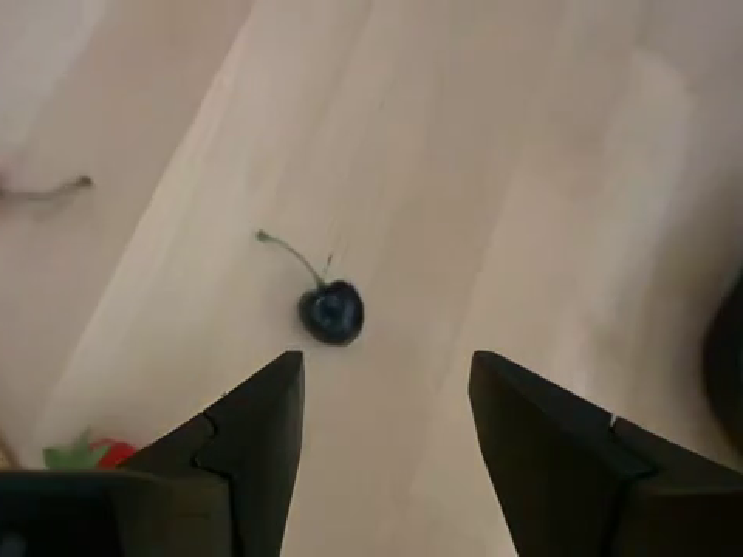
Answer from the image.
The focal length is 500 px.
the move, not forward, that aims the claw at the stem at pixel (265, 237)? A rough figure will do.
Left by 37 mm and up by 3 mm.
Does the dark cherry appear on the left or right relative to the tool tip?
Left.
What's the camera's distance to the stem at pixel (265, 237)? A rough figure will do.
204 mm.
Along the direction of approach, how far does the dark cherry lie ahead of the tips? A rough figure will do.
81 mm.
